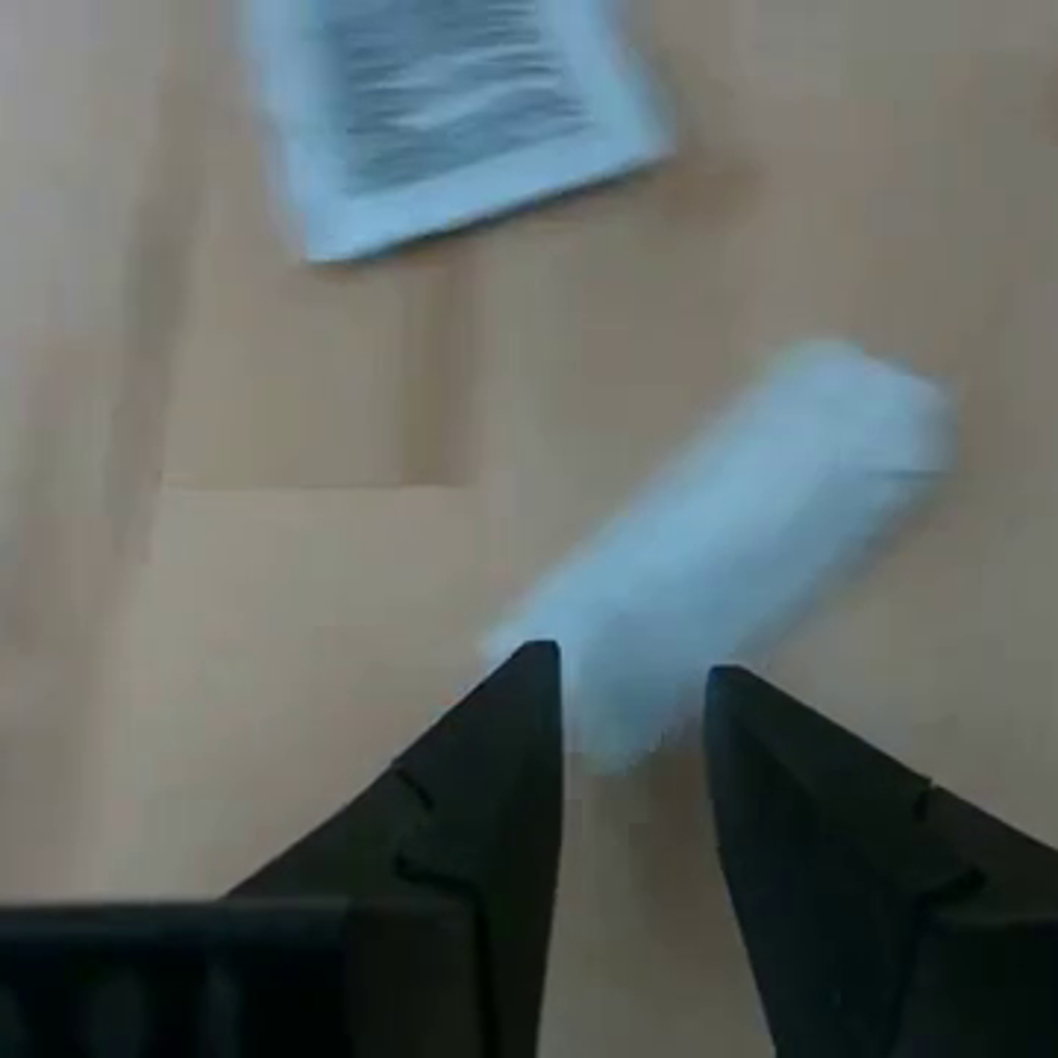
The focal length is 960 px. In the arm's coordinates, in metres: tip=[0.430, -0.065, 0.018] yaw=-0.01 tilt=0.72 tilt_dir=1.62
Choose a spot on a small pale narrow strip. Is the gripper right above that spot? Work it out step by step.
Small pale narrow strip: pixel (727, 559)
Going straight down, the gripper lands at: (630, 708)
Error right in the image ≈ 0.013 m
Error up in the image ≈ 0.018 m
Image right, in the arm's axes = (cos(yaw), sin(yaw)) = (cos(-0.01), sin(-0.01)) = (1.000, -0.010)
Image up, in the arm's axes = (-sin(yaw), cos(yaw)) = (0.010, 1.000)
Move = error right × image right + error up × image up = 0.013 × (1.000, -0.010) + 0.018 × (0.010, 1.000) = (0.013, 0.018) m
Target = tip + move = (0.430, -0.065) + (0.013, 0.018) = (0.443, -0.047) m
Distance to move = √(0.013² + 0.018²) = 0.022 m
Lined up (within 0.02 m)? 0.022 ≥ 0.02, so no
